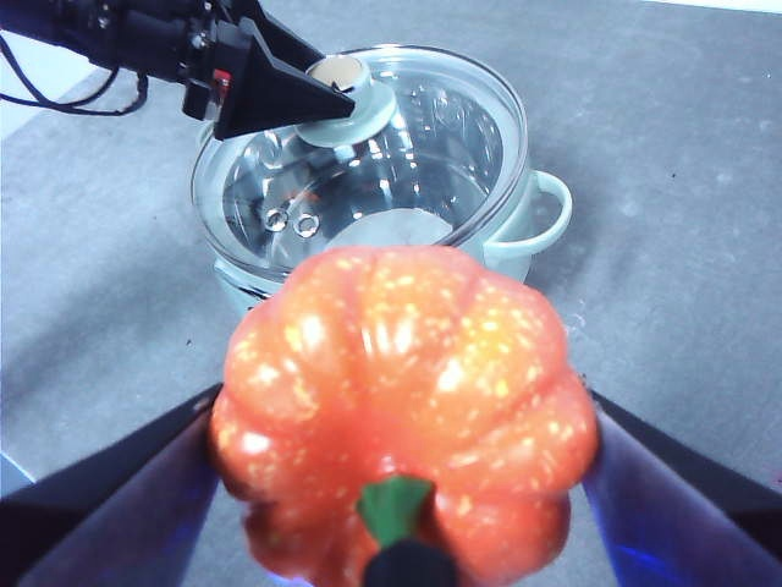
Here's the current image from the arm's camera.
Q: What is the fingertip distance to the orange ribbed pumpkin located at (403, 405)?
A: Measured from the fingertips, the orange ribbed pumpkin located at (403, 405) is 4 centimetres away.
